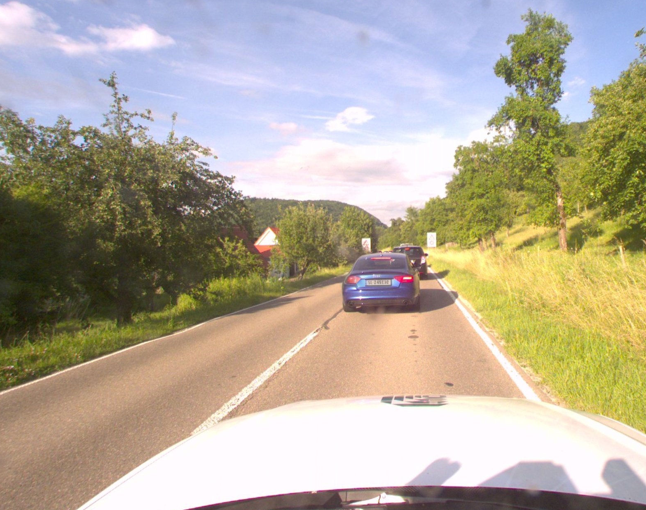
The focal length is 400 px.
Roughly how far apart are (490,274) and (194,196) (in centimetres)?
1101

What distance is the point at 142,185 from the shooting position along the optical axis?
45.5ft

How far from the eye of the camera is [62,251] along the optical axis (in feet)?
39.7

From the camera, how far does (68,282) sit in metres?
12.5

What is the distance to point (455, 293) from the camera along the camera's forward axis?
12.3m

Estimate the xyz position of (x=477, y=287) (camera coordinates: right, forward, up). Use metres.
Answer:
(4.74, 11.47, -0.99)

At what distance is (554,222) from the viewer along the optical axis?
14.2 meters

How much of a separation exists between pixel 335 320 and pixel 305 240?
25.2 meters

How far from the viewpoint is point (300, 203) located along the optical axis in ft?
116

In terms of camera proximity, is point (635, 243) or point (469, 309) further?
point (635, 243)

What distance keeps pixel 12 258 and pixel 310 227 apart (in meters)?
23.9

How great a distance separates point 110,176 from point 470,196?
22040 mm

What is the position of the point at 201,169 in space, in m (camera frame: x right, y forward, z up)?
(-4.19, 15.75, 3.09)

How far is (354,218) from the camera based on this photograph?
6402 cm

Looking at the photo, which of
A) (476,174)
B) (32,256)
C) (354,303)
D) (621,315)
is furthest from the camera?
(476,174)

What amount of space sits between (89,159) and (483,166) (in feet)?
74.7

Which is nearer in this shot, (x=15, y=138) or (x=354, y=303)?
(x=354, y=303)

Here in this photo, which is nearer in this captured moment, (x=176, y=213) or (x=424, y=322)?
(x=424, y=322)

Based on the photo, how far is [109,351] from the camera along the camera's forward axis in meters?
7.42

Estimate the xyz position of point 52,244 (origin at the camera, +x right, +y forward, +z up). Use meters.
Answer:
(-6.63, 11.93, 0.28)

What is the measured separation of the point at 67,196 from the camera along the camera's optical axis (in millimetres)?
15085

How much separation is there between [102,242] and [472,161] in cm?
2497

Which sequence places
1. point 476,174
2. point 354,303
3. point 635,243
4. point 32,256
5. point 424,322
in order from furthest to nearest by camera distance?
point 476,174, point 635,243, point 32,256, point 354,303, point 424,322
